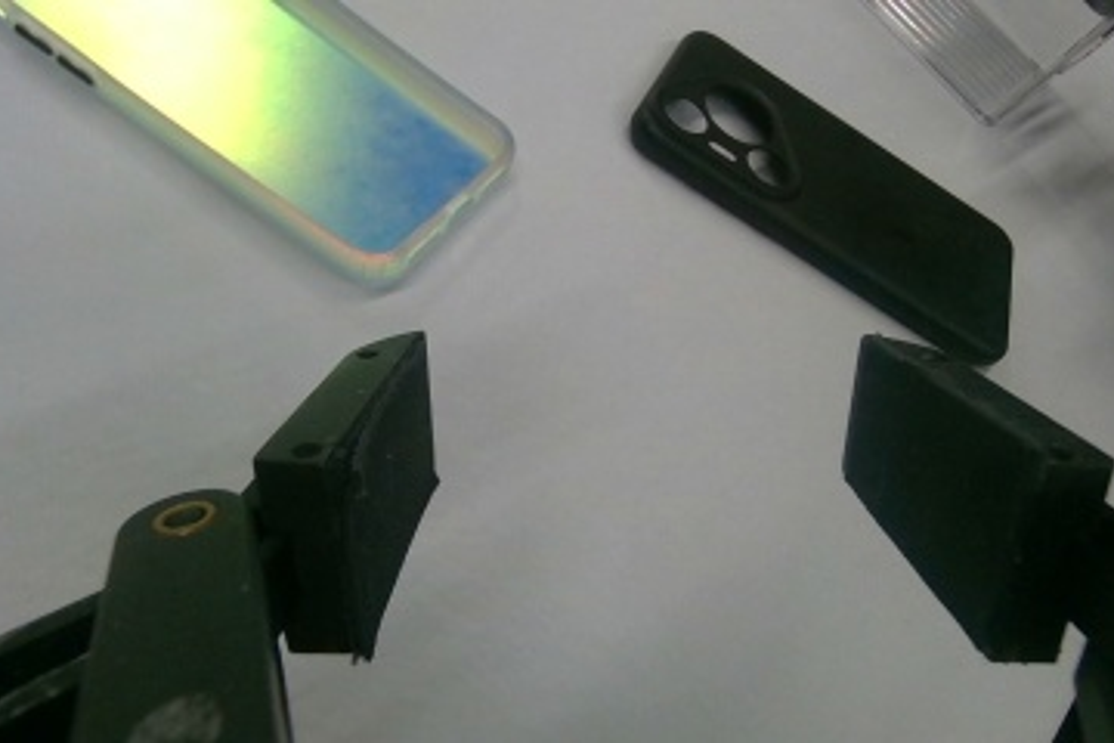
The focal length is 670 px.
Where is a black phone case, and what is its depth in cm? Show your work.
Pixel: (815, 187)
Endpoints: (660, 82), (1007, 314)
Size in the image = sqrt((1007 - 660)**2 + (314 - 82)**2) = 417 px
Real size ~ 16.0 cm
Depth = focal length * real size / size in the image = 670 * 16.0 / 417 = 25.7 cm
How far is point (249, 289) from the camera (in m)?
0.170
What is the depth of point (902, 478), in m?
0.094
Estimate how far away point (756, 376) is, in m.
0.213
